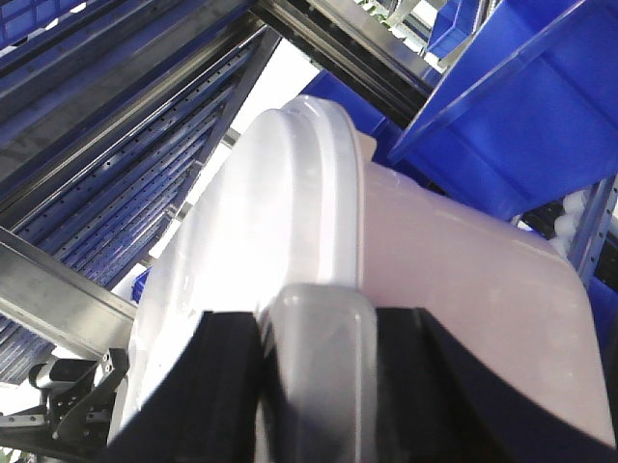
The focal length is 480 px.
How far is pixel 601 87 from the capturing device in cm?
42.6

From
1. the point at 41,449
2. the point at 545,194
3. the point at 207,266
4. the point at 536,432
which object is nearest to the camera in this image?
the point at 536,432

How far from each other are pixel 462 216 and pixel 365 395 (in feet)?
0.30

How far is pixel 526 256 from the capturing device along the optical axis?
167mm

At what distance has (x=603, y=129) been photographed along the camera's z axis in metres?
0.46

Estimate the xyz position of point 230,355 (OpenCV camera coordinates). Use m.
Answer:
(-0.015, 0.026, 0.091)

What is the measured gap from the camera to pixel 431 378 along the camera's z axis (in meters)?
0.08

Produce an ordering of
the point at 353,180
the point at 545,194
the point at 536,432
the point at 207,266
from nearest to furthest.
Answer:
the point at 536,432, the point at 353,180, the point at 207,266, the point at 545,194

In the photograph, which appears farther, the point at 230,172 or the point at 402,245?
the point at 230,172

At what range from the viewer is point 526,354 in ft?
0.48

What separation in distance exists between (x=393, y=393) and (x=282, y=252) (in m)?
0.05

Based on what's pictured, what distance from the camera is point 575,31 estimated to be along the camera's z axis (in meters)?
0.40

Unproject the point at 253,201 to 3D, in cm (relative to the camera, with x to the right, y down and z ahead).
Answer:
(-1.7, -0.5, 14.8)

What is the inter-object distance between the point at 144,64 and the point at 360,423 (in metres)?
0.62

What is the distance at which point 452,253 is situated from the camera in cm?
14.8

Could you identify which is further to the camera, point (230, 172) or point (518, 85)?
point (518, 85)

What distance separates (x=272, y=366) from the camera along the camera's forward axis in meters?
0.10

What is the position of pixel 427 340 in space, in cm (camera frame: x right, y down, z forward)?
(2.3, 2.4, 9.4)

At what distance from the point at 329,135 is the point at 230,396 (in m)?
0.07

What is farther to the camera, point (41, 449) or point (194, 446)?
point (41, 449)

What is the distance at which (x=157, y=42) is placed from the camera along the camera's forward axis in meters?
0.61

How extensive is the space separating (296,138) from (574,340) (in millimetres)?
114

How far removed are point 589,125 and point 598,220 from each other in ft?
0.34
